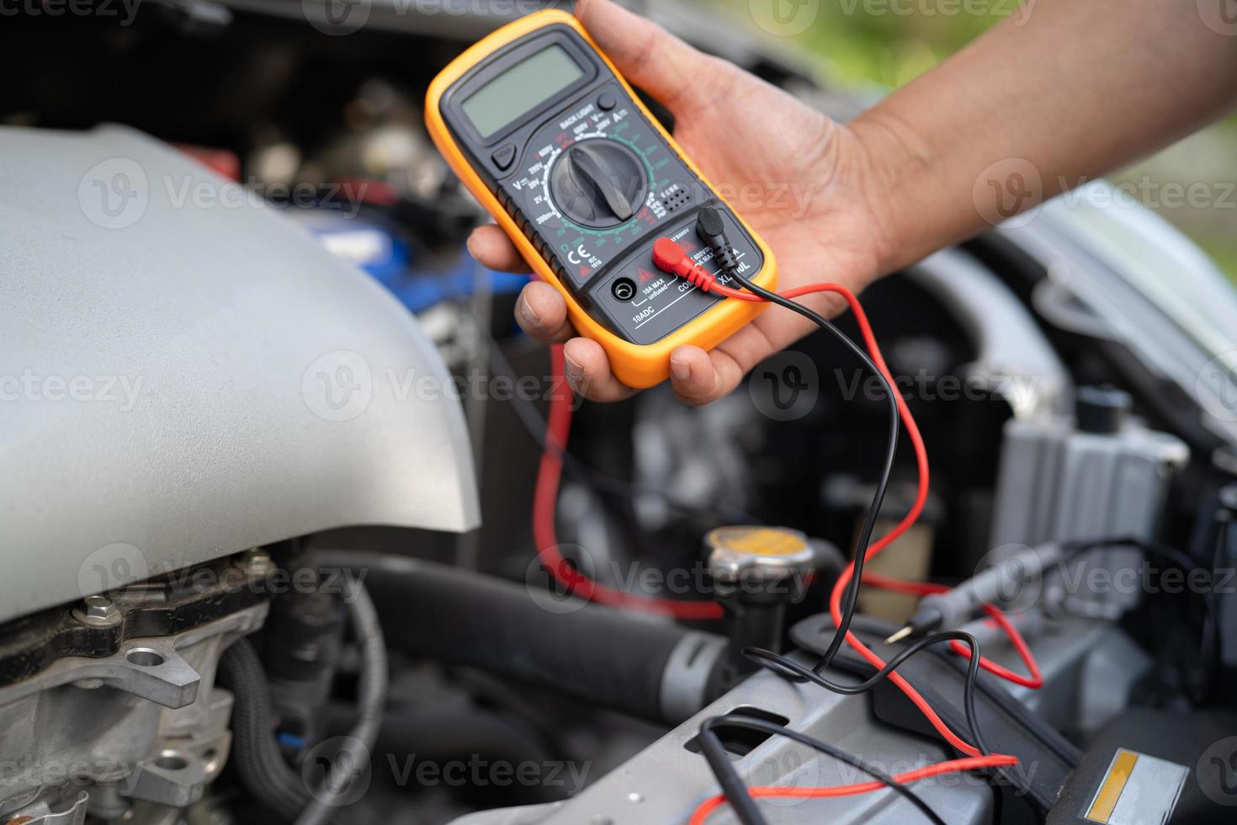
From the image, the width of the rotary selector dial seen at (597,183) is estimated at 3 cm.
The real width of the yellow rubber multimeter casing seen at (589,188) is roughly 6 cm.
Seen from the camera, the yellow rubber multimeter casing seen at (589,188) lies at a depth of 55 cm.
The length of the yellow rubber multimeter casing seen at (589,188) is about 13 cm.
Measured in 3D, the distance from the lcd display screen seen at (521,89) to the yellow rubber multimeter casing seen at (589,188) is 4 cm.
